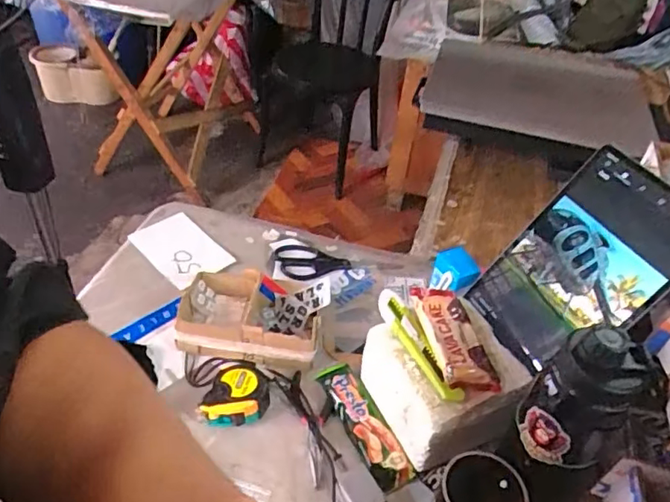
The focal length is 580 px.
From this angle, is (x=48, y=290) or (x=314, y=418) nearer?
(x=48, y=290)

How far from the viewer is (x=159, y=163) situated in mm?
2232

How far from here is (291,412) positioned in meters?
0.710

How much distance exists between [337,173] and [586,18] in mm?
1130

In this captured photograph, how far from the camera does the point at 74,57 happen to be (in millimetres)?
2466

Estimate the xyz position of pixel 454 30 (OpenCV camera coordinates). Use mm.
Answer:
(429, -797, 2085)

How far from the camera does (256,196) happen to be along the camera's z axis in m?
2.239

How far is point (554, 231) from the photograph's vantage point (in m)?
0.672

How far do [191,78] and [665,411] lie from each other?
2539 mm

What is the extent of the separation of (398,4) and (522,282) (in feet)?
6.112

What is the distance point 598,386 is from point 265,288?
0.448 m

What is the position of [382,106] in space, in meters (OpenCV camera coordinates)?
(0.201, -0.609, 2.436)

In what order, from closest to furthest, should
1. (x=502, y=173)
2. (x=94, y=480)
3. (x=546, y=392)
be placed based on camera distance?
1. (x=94, y=480)
2. (x=546, y=392)
3. (x=502, y=173)

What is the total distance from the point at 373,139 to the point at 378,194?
0.323 meters

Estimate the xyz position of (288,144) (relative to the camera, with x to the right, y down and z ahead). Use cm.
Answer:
(-23.5, -54.1, 290.3)

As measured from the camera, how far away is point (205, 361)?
746 millimetres

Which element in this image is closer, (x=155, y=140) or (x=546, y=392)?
(x=546, y=392)

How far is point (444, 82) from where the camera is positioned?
4.265 ft

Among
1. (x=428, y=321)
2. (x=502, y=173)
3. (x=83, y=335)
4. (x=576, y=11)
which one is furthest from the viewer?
(x=576, y=11)

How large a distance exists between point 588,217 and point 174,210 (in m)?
0.639

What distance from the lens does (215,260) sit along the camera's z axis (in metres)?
0.887

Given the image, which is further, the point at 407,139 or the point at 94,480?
the point at 407,139

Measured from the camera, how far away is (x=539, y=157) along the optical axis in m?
1.244
